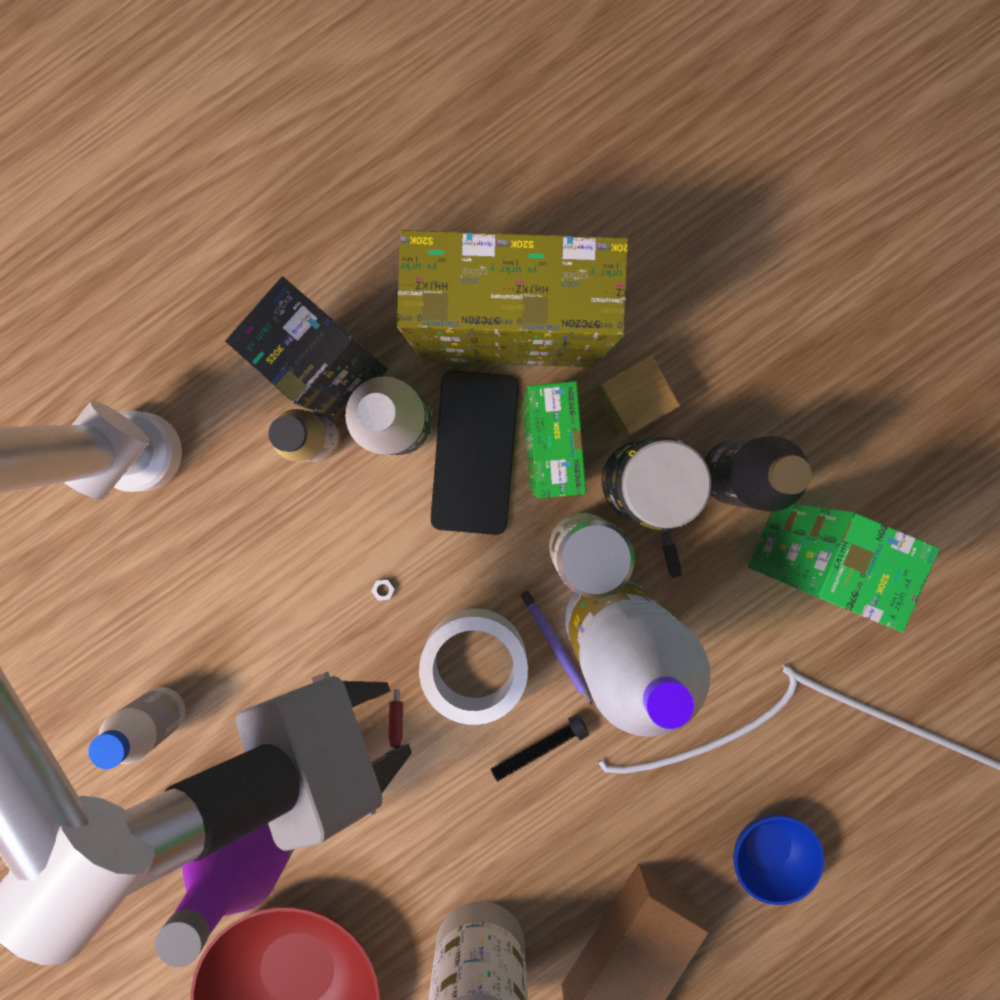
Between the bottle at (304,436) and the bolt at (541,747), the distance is 14.8 inches.
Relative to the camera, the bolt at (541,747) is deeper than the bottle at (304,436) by 4.8 inches.
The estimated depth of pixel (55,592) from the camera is 34.6 inches.
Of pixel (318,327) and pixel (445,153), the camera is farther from pixel (445,153).
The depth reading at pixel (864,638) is 34.7 inches.
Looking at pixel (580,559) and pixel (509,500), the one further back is pixel (509,500).
